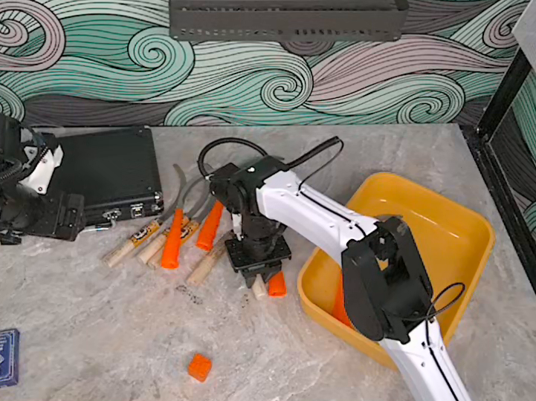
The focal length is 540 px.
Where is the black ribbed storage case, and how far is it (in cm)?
(99, 168), 123.2 cm
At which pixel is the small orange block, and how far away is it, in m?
(198, 366), 0.859 m
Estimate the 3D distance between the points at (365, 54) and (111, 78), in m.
0.546
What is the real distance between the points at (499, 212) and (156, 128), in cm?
75.3
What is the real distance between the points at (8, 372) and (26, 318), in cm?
10.2
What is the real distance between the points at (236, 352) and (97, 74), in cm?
65.0
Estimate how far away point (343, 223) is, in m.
0.666
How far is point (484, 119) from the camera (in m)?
1.251
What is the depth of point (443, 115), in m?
1.257
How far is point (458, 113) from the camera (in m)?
1.253
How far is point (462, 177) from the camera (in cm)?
115.3
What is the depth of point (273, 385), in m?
0.870
